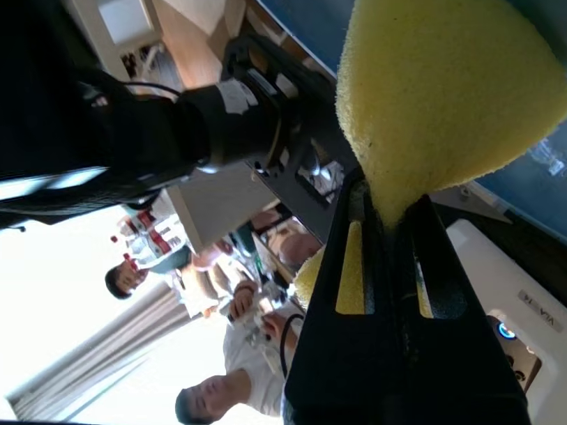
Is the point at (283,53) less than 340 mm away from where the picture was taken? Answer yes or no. No.
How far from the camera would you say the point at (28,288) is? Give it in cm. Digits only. 374.3
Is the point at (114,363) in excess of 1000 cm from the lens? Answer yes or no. No.
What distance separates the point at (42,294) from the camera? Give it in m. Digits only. 3.836
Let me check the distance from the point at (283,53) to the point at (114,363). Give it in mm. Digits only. 4404
